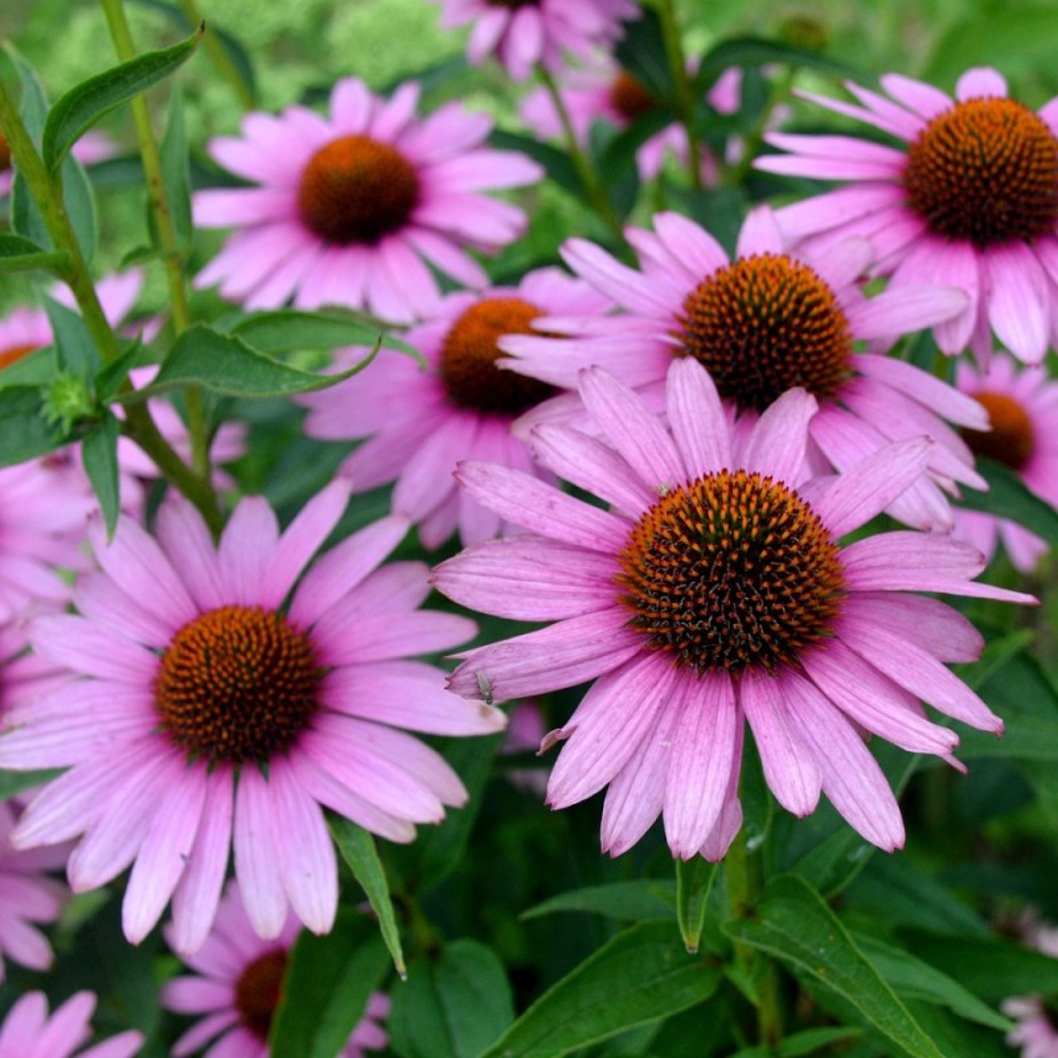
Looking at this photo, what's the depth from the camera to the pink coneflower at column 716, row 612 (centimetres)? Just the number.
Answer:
30.9
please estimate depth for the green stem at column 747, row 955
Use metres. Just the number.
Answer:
0.343
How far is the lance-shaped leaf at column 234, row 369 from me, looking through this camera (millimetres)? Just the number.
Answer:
337
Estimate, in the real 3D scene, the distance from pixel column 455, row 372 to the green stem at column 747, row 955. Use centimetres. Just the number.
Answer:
14.4
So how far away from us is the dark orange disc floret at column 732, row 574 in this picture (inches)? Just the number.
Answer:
12.2
